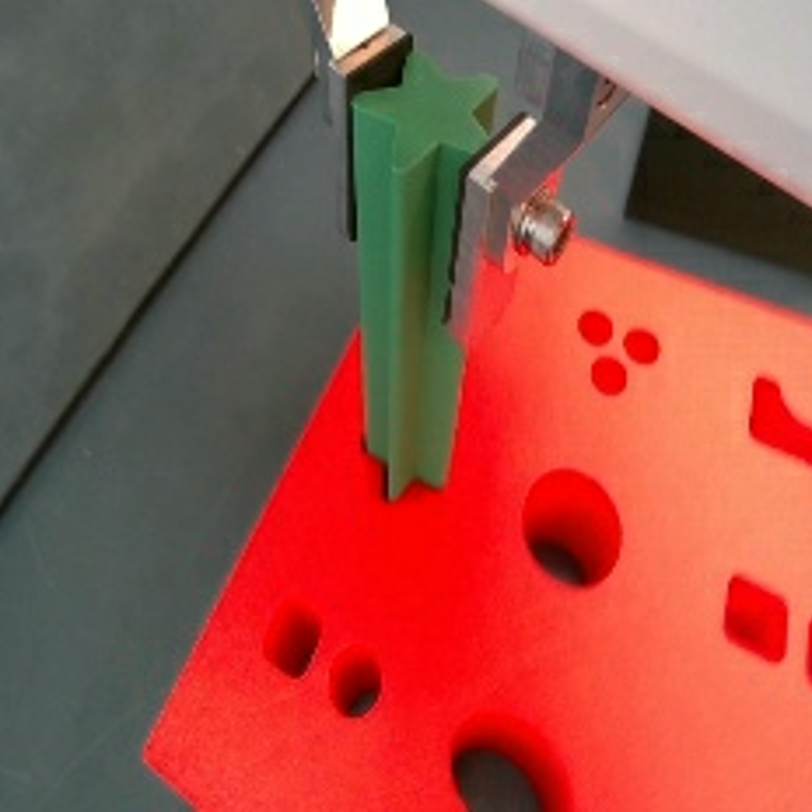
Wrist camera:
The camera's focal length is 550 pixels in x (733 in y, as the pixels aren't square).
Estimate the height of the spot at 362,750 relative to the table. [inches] Its height is 1.9 inches.
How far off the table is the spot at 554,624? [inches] It's 1.9 inches up.
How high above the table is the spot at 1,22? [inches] It's 4.1 inches up.
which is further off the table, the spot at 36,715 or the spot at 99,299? It's the spot at 99,299.
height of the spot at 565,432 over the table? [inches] It's 1.9 inches up.
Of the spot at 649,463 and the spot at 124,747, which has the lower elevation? The spot at 124,747 is lower.
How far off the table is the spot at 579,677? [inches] It's 1.9 inches up.
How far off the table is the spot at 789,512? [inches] Its height is 1.9 inches.
